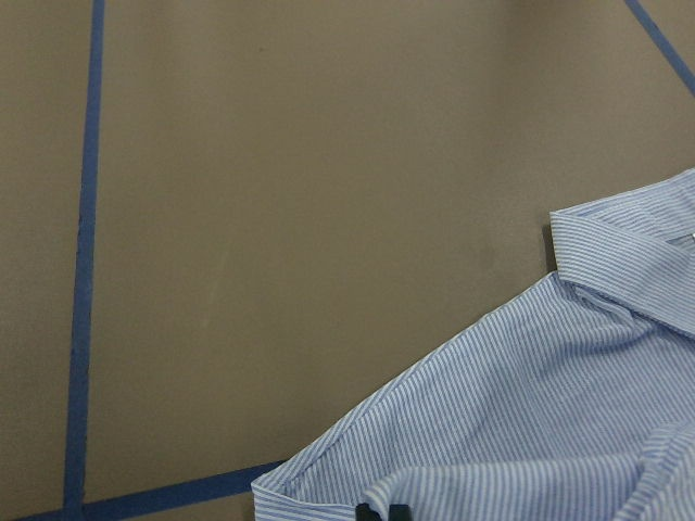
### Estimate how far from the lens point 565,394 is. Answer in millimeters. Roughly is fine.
240 millimeters

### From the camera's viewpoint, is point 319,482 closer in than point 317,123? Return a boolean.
true

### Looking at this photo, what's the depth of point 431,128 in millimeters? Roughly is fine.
323 millimeters

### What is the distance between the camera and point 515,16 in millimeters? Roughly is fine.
370 millimeters

